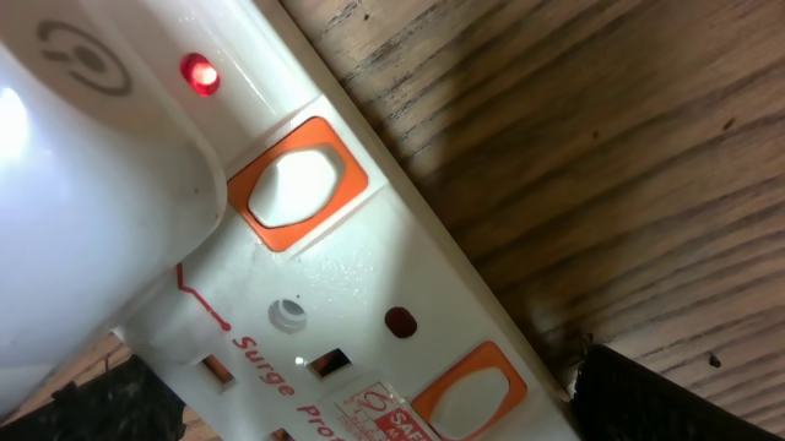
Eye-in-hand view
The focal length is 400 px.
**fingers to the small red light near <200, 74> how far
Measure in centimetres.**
approx. 7.3 cm

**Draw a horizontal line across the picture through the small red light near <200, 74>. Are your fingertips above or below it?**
below

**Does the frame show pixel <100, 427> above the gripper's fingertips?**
no

